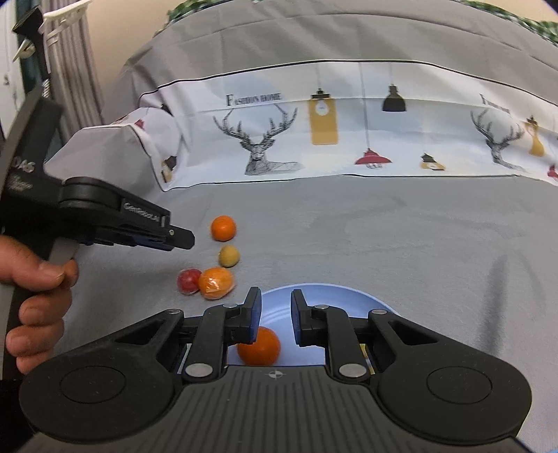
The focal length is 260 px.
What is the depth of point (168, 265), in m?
0.34
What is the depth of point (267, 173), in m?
0.54
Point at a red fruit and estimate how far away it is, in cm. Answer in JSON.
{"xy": [188, 277], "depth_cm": 29.1}
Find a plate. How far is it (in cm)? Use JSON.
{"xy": [355, 302], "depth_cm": 24.3}
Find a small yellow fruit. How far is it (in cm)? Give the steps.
Pixel: (229, 255)
Opposite edges: (218, 256), (240, 256)
Span in pixels = 240 - 218 = 22 px
Actual span ~ 2.8 cm
Depth = focal length * actual span / span in pixels = 260 * 2.8 / 22 = 33.1 cm
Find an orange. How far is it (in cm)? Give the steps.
Pixel: (223, 227)
Opposite edges: (210, 228), (236, 228)
Span in pixels = 236 - 210 = 26 px
Actual span ~ 3.8 cm
Depth = focal length * actual span / span in pixels = 260 * 3.8 / 26 = 38.0 cm
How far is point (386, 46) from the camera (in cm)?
43.0
